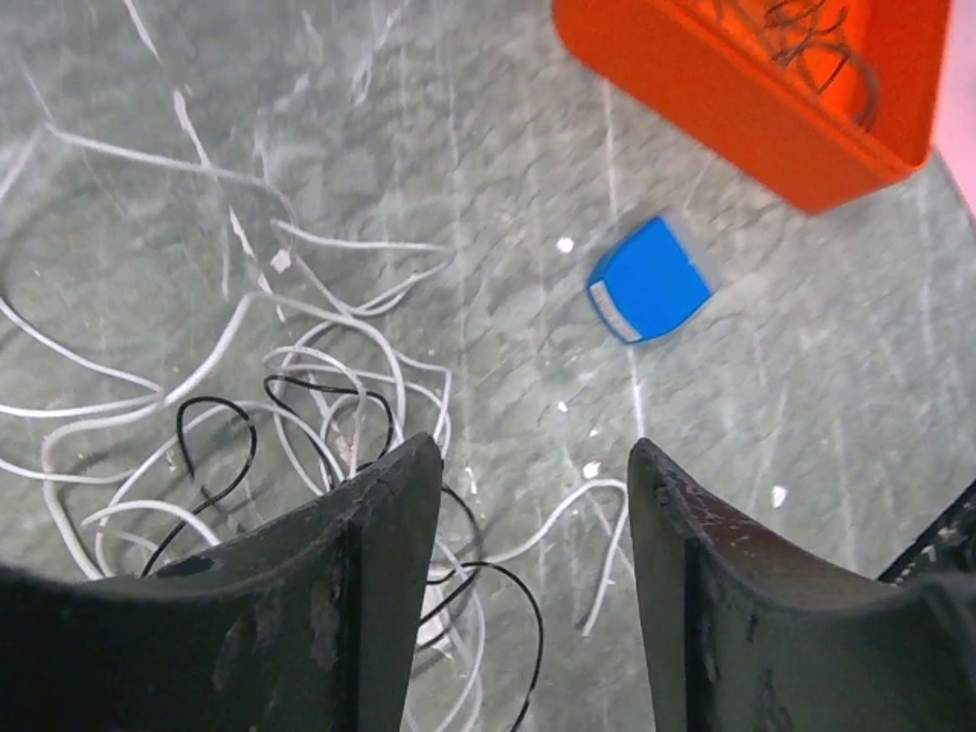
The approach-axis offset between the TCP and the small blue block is twelve centimetres.
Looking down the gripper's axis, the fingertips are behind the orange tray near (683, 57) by nineteen centimetres.
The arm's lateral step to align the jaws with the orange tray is six centimetres to the right.
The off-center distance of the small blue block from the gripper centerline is four centimetres to the right.
